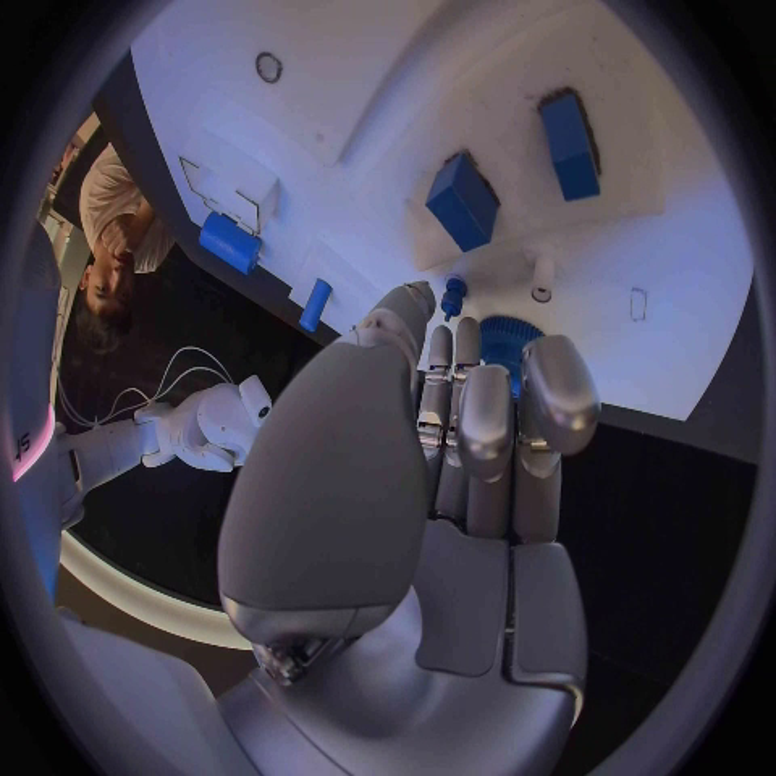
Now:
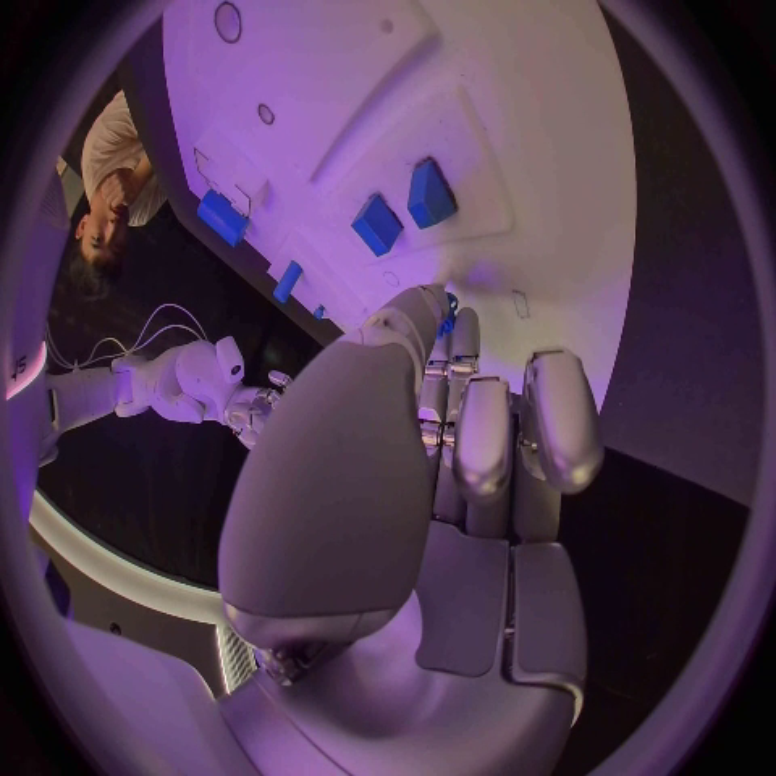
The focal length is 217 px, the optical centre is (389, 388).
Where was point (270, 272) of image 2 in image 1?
[293, 297]
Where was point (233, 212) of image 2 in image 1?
[241, 233]
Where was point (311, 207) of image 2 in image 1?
[340, 203]
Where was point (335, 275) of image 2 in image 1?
[374, 289]
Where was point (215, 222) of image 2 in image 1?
[221, 250]
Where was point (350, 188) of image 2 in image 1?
[410, 152]
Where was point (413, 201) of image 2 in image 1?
[561, 152]
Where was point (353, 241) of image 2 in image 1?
[407, 238]
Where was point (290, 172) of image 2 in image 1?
[307, 156]
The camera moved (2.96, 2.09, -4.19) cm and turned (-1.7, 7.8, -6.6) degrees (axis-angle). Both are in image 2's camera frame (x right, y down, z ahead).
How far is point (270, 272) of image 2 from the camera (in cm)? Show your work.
Match in image 1: (293, 297)
Lens distortion: too large to triangulate
Depth ≈ 28.8 cm
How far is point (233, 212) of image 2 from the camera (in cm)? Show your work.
Match in image 1: (241, 233)
Lens distortion: too large to triangulate
Depth ≈ 18.0 cm
